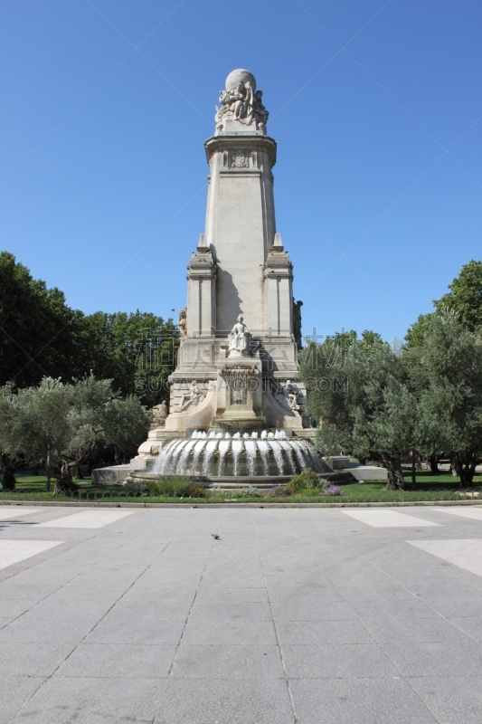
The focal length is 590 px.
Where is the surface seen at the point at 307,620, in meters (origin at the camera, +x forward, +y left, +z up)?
(5.80, -0.65, -2.54)

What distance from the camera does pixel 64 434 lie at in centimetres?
2086

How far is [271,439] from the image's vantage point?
2447cm

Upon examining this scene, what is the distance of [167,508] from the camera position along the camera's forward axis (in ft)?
52.5

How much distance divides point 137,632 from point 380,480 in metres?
21.8

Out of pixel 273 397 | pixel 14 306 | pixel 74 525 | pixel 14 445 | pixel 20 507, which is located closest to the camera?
pixel 74 525

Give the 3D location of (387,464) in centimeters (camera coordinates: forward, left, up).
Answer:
(2320, -577, -404)

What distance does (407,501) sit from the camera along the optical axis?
16.4 meters

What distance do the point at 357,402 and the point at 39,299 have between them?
95.2 feet

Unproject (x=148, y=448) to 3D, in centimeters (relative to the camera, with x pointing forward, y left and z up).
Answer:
(2678, 419, -393)

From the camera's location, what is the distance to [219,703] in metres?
4.06

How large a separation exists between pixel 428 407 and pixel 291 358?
1147 centimetres

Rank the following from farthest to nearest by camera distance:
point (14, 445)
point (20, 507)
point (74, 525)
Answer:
point (14, 445)
point (20, 507)
point (74, 525)

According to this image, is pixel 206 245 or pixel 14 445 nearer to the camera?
pixel 14 445

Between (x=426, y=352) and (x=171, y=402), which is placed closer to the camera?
(x=426, y=352)

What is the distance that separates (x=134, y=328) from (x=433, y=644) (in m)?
56.8

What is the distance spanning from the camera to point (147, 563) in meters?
8.40

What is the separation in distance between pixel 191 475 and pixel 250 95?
2382cm

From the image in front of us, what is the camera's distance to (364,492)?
19531mm

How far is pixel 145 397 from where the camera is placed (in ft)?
190

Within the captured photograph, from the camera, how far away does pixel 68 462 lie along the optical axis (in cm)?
2347

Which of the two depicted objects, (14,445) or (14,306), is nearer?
(14,445)

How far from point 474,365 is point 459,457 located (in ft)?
12.1
